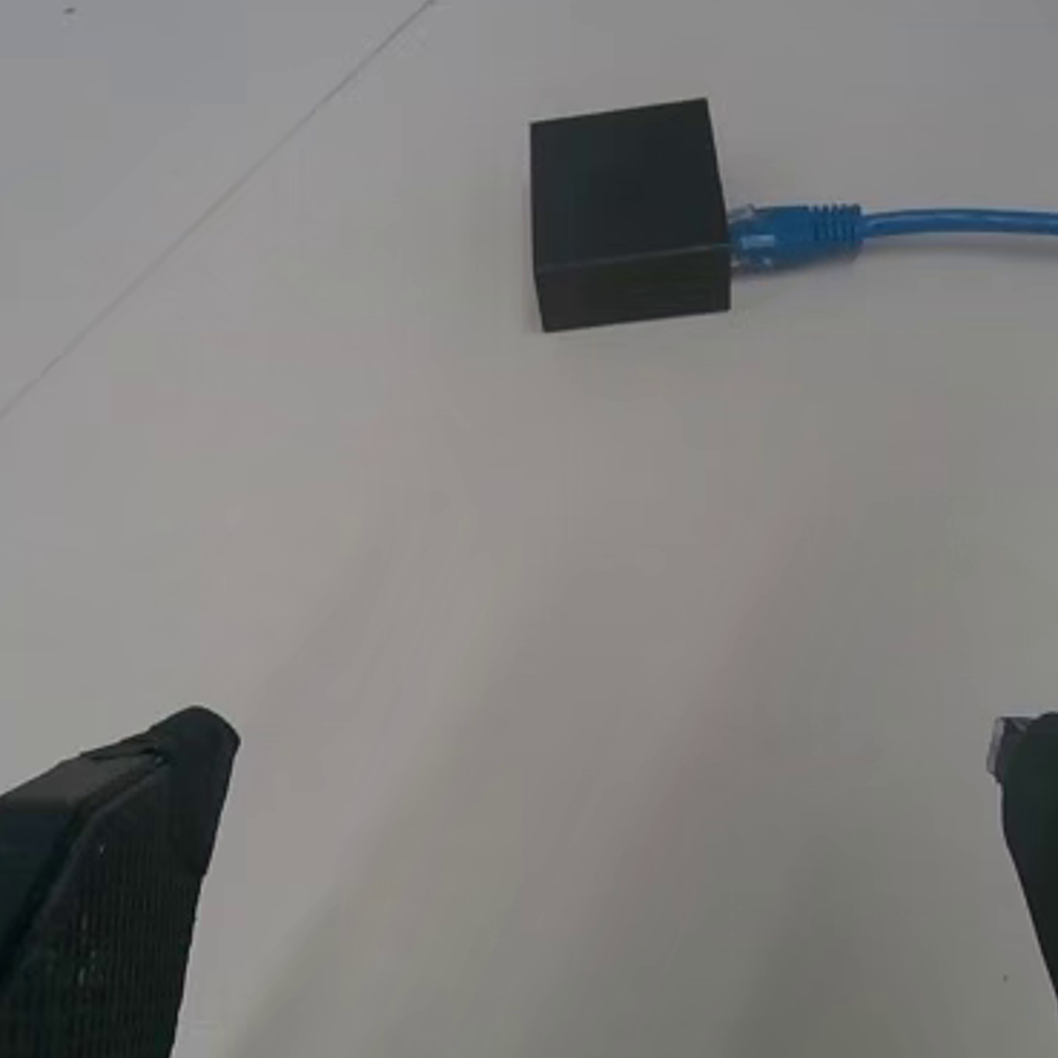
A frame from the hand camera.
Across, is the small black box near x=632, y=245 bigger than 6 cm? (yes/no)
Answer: no
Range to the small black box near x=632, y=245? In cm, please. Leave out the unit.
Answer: 24.4
